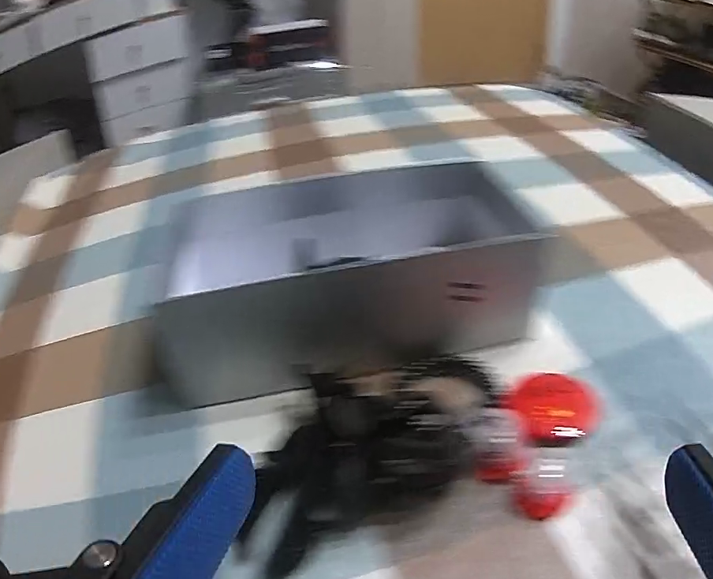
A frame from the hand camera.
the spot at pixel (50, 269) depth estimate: 35.8 centimeters
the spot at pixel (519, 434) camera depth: 18.2 centimeters
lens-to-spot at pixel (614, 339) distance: 23.6 centimeters
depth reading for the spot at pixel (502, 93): 64.2 centimeters
